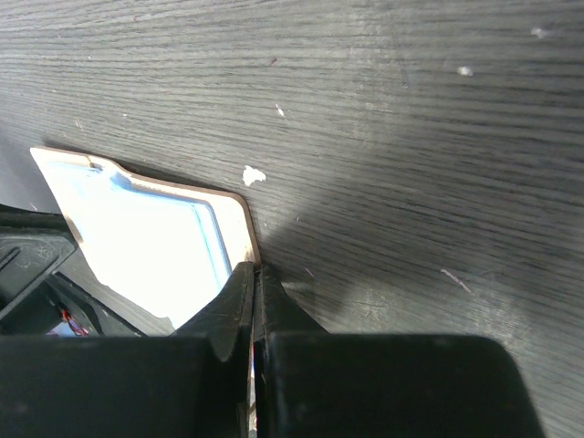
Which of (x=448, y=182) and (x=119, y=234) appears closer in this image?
(x=448, y=182)

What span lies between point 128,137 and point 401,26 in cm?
11.9

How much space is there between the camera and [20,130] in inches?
8.92

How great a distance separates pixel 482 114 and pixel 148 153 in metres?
0.121

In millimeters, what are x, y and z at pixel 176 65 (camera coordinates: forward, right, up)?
(115, -34, 46)

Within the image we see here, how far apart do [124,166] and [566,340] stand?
0.543 ft

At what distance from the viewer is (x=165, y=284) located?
0.197 metres

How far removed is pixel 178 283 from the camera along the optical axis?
0.188 meters

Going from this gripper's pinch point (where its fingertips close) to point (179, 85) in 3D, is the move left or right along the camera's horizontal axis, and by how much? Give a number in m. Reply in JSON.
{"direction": "left", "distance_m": 0.020}

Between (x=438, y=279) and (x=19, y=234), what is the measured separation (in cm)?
23.7

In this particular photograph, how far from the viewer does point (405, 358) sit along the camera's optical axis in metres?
0.033

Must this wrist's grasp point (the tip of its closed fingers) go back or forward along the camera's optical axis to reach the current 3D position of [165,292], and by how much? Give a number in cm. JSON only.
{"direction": "forward", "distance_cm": 5.5}

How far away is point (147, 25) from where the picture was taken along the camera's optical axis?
0.112 metres

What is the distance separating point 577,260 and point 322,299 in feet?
0.250

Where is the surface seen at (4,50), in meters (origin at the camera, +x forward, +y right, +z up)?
(0.179, -0.139, 0.081)

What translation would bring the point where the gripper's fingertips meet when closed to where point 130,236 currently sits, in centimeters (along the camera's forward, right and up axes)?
(4.1, -6.5, 1.1)

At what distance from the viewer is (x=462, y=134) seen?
7.9cm

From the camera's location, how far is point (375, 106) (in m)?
0.086

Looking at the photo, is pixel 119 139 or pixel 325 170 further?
pixel 119 139

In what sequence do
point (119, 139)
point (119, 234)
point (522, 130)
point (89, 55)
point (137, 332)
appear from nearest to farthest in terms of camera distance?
point (522, 130) → point (89, 55) → point (119, 139) → point (119, 234) → point (137, 332)

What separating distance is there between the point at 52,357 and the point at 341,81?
0.251ft

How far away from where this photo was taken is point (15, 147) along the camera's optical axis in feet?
0.825

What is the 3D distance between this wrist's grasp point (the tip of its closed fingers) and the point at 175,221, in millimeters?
38

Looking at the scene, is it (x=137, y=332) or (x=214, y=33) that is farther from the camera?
(x=137, y=332)

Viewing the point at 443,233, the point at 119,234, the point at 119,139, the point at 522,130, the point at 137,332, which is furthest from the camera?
the point at 137,332

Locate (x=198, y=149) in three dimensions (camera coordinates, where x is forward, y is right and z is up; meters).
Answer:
(0.132, -0.032, 0.024)

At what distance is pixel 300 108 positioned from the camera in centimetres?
9.8
